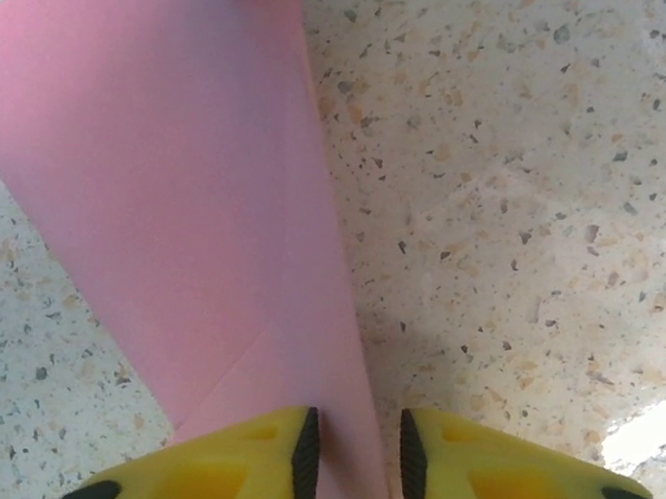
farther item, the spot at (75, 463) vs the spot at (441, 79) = The spot at (75, 463).
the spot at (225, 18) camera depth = 11.6 cm.
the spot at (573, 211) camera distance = 9.8 cm.
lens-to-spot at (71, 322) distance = 13.0 cm.
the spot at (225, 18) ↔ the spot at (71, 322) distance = 8.4 cm.
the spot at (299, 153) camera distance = 11.1 cm.
